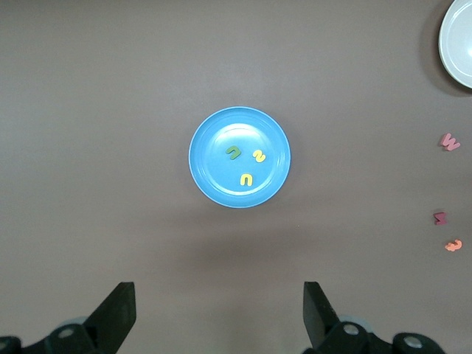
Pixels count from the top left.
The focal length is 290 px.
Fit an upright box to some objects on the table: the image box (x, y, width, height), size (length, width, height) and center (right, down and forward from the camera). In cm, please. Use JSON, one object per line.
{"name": "blue plate", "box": [189, 107, 102, 101], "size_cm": [19.2, 19.2, 2.0], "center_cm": [0.7, -3.8, 56.9]}

